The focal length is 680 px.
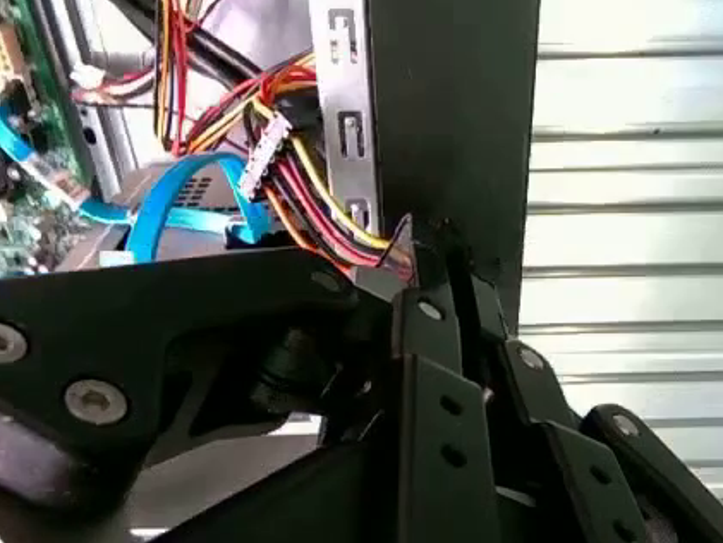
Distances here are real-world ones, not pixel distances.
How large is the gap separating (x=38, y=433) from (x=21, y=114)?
11.28 inches

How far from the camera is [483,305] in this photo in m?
0.141

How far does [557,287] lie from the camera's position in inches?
15.27

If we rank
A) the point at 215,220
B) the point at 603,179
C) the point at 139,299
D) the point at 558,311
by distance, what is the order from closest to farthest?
the point at 139,299 < the point at 215,220 < the point at 603,179 < the point at 558,311

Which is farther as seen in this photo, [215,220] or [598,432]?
[215,220]

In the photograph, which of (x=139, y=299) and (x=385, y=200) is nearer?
(x=139, y=299)

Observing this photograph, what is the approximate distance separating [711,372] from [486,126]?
1.091 ft

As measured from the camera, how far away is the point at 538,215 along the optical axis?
0.365 m

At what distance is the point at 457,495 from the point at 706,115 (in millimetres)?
317

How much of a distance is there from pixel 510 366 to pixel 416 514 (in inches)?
2.19

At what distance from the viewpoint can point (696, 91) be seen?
0.324 metres

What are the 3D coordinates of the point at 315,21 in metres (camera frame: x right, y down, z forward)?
(-0.010, -0.054, 0.153)

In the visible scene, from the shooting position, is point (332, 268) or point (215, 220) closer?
point (332, 268)

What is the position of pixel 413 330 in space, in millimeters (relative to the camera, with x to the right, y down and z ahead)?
(9, 10, 115)

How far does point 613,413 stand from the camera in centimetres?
12.0

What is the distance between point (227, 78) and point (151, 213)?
10.8cm

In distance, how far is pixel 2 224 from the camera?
361 mm

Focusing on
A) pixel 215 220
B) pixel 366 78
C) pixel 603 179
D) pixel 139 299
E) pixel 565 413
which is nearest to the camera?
pixel 139 299

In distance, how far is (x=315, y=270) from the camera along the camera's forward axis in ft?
0.377

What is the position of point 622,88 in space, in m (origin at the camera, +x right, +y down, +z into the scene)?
(0.125, -0.087, 0.326)

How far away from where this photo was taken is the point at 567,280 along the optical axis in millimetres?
384

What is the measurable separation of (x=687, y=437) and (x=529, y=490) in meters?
0.404

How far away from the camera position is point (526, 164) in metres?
0.162
